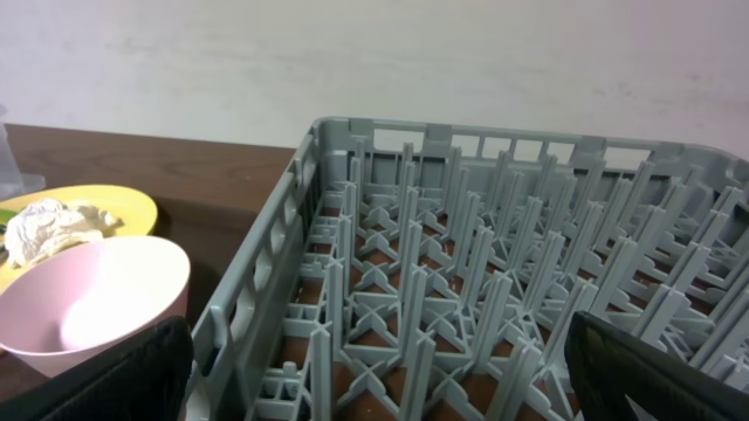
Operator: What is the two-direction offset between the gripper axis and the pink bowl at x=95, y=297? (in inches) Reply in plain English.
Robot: In the tool frame, pointing the fingers straight at the pink bowl at x=95, y=297 calls for a shift of 8.7 inches left and 4.6 inches down.
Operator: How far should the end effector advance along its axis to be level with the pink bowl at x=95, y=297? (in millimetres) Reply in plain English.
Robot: In the gripper's forward direction, the gap from the tips to the pink bowl at x=95, y=297 measures 170 millimetres.
